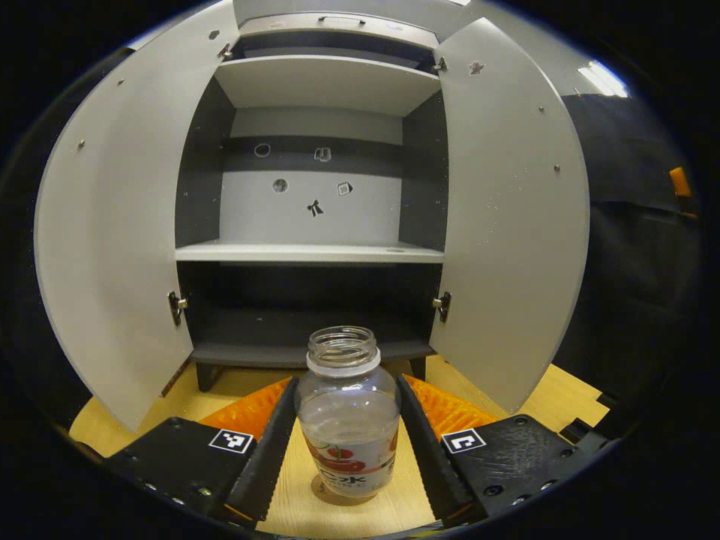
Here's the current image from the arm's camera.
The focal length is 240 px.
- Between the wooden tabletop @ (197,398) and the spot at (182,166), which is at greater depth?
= wooden tabletop @ (197,398)
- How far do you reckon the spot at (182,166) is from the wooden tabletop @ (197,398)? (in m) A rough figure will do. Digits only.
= 0.48
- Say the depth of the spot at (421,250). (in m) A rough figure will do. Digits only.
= 0.44
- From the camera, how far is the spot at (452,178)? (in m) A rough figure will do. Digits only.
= 0.37
